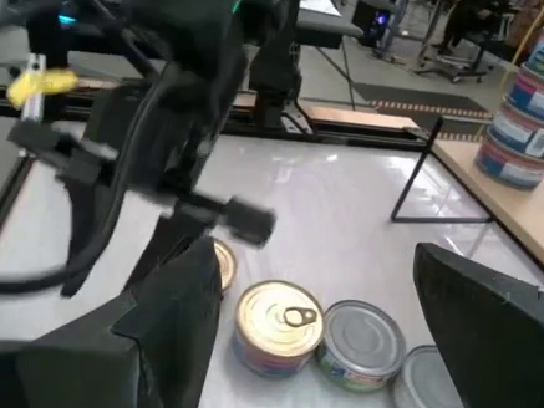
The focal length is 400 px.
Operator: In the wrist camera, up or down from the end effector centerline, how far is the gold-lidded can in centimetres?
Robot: 19.6 centimetres down relative to the gripper axis.
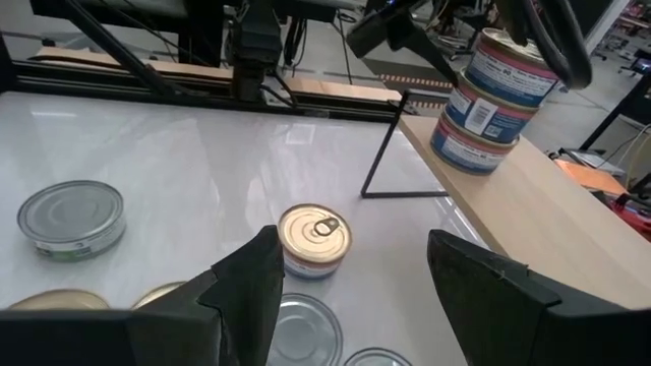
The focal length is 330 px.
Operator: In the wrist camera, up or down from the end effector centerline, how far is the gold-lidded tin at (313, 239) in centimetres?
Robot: 13.4 centimetres down relative to the gripper axis.
